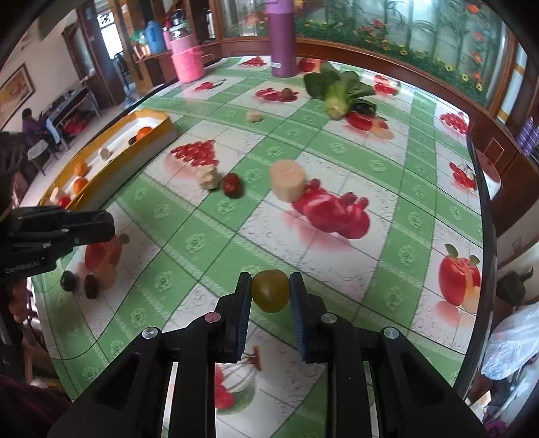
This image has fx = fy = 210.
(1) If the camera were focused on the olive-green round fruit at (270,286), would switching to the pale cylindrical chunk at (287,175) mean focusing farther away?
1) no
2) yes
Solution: 2)
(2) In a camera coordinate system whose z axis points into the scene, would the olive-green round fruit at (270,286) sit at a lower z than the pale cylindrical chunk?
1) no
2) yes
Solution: 2)
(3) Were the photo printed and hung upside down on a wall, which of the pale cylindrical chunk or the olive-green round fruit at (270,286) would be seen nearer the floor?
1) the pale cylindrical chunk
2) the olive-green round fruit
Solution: 1)
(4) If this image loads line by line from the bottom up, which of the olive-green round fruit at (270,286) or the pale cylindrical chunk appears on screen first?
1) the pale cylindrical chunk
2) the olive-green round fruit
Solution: 2)
